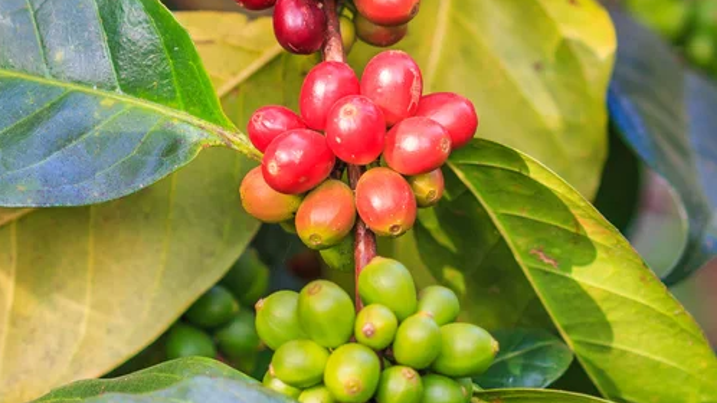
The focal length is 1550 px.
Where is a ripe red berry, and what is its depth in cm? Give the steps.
Position in the image: (393, 84)
Opposite edges: (383, 51), (402, 118)
Size in pixels = √((402 − 383)² + (118 − 51)²) = 70 px
Physical size ≈ 1.5 cm
Distance from the camera = focal length × physical size / size in pixels = 1550 × 1.5 / 70 = 33.2 cm
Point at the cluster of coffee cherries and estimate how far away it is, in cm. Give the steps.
Position in the image: (356, 140)
Opposite edges: (244, 206), (462, 97)
Size in pixels = √((462 − 244)² + (206 − 97)²) = 244 px
Physical size ≈ 5.1 cm
Distance from the camera = focal length × physical size / size in pixels = 1550 × 5.1 / 244 = 32.4 cm
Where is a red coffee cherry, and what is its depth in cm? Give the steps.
Position in the image: (356, 130)
Opposite edges: (350, 95), (362, 163)
Size in pixels = √((362 − 350)² + (163 − 95)²) = 69 px
Physical size ≈ 1.4 cm
Distance from the camera = focal length × physical size / size in pixels = 1550 × 1.4 / 69 = 31.4 cm
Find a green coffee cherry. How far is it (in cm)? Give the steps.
Position in the image: (326, 313)
Opposite edges: (313, 282), (339, 346)
Size in pixels = √((339 − 313)² + (346 − 282)²) = 69 px
Physical size ≈ 1.4 cm
Distance from the camera = focal length × physical size / size in pixels = 1550 × 1.4 / 69 = 31.4 cm
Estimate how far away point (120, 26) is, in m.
0.346
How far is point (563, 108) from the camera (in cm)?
41.3
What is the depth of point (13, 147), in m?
0.334
